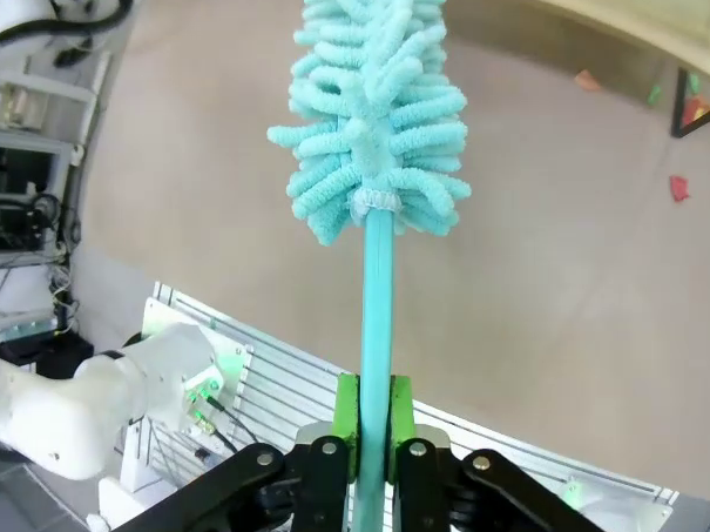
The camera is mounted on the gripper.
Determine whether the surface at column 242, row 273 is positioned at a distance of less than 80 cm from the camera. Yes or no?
Yes.
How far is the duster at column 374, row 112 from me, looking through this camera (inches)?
5.0 in.
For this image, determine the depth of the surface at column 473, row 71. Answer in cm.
43.1 cm.
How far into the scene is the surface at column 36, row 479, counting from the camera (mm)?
2263 mm.
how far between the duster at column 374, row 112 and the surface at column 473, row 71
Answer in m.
0.372 m.
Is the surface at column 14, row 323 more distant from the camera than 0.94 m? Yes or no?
Yes.
